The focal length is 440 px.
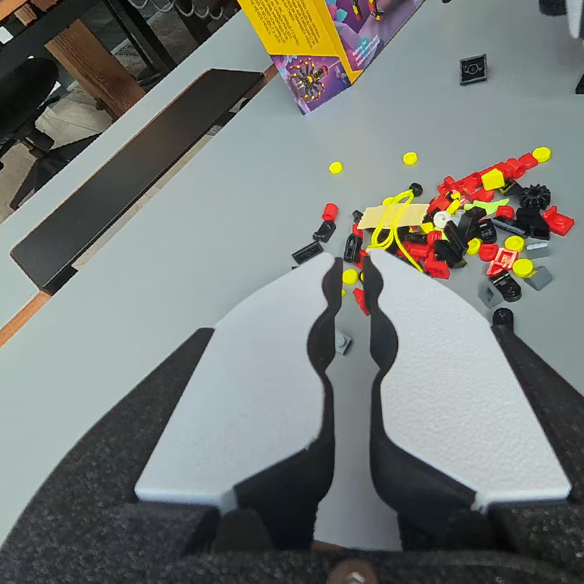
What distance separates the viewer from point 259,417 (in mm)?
76

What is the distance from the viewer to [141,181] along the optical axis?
386 millimetres

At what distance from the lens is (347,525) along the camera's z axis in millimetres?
155

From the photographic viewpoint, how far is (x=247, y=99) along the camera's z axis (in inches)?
15.79

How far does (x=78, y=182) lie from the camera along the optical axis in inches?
17.48

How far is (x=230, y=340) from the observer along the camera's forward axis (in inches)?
3.69

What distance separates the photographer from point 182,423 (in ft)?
0.252

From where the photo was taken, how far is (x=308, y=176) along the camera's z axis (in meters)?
0.282

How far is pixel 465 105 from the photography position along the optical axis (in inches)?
9.76

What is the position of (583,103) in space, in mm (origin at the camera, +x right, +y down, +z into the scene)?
(151, -98, 205)

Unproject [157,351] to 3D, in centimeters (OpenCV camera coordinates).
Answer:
(-7.1, 3.2, 25.6)
